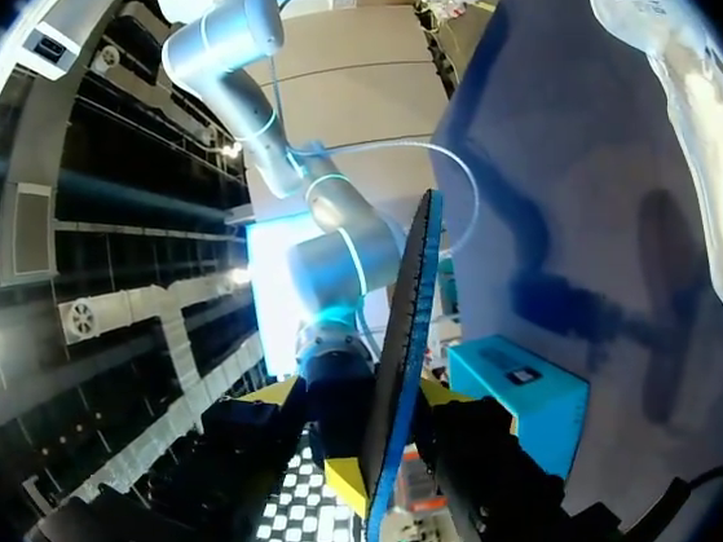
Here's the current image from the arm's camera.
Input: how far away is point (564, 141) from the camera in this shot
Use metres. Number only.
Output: 0.28
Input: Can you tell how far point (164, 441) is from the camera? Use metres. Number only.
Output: 3.29
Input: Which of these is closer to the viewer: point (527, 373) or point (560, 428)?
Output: point (560, 428)
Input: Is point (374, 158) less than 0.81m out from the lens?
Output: Nope.
